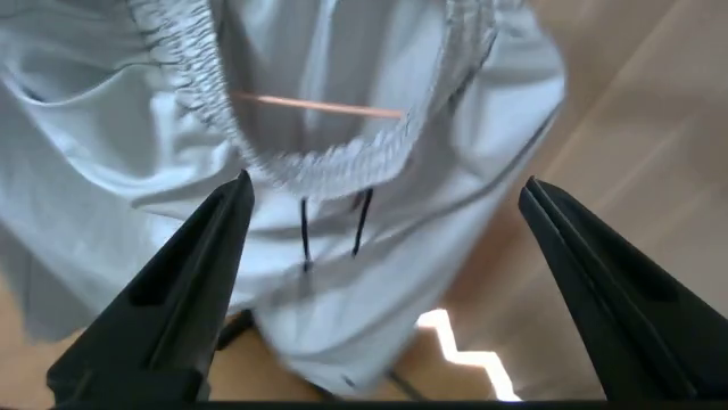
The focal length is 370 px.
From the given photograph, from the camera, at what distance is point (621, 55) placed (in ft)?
1.575

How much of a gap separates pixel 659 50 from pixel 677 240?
31.4 cm

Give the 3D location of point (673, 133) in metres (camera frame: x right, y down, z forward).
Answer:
(0.430, -0.097, 0.505)

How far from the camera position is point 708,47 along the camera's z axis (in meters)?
0.432

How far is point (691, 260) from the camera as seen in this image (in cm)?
58.8

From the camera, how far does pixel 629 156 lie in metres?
0.553

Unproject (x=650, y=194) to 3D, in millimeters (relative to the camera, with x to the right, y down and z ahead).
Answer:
(448, -16, 570)

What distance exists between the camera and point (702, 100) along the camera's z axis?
46.5 cm

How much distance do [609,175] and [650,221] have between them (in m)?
0.105

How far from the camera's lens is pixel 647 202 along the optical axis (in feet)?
1.902

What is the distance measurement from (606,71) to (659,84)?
0.211 ft

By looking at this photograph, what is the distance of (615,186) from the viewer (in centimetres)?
59.1

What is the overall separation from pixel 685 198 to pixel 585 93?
0.723 ft

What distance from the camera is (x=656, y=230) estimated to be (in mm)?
599

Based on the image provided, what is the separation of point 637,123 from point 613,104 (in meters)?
0.044

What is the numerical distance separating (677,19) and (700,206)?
0.279 metres

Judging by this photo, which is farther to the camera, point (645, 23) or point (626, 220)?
point (626, 220)

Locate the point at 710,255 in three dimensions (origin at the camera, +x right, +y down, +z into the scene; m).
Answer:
(0.538, 0.080, 0.565)

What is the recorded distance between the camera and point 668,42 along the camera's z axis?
0.448 m
